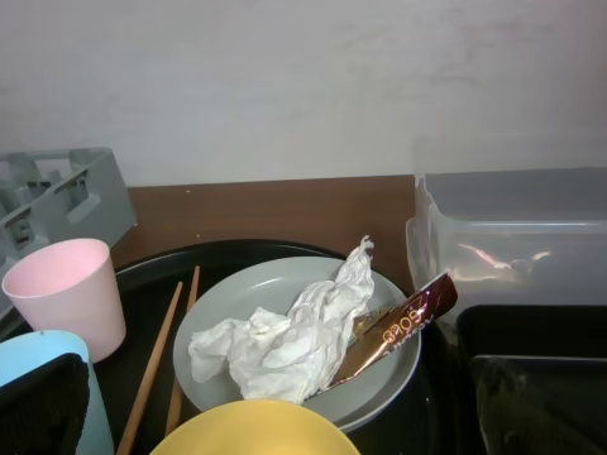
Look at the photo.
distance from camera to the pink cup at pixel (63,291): 28 centimetres
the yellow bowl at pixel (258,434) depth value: 21 centimetres
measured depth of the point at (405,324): 28 centimetres
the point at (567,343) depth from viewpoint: 30 centimetres
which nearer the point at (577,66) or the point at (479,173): the point at (479,173)
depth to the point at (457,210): 47 centimetres
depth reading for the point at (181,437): 21 centimetres
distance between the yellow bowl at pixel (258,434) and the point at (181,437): 4 centimetres
